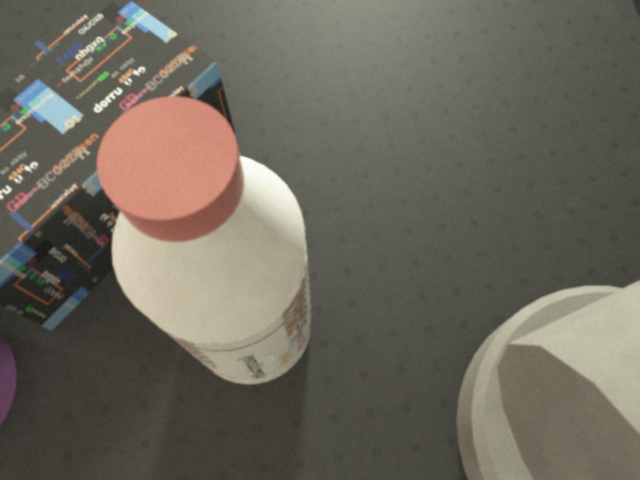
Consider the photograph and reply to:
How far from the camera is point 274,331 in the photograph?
0.614 feet

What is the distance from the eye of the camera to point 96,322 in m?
0.273

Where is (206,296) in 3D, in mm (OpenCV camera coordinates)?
(-29, 15, 149)

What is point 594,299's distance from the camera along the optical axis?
0.789 feet

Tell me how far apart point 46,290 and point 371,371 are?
147mm

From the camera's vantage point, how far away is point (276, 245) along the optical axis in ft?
0.509

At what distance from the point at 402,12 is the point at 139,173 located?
26.2cm

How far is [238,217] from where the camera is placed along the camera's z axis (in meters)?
0.140

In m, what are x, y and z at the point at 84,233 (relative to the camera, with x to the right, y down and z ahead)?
(-0.099, -0.003, 0.244)

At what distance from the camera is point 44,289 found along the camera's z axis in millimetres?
245

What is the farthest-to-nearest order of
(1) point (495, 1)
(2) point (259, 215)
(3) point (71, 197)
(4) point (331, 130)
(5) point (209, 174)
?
(1) point (495, 1), (4) point (331, 130), (3) point (71, 197), (2) point (259, 215), (5) point (209, 174)

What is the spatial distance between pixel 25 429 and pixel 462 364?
198 mm

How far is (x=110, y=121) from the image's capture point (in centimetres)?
23.4

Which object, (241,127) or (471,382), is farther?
(241,127)

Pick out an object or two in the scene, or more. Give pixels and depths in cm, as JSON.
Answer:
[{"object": "bottle", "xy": [209, 247], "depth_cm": 13.9}]

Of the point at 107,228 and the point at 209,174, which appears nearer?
the point at 209,174

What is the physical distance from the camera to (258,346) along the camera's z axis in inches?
7.56
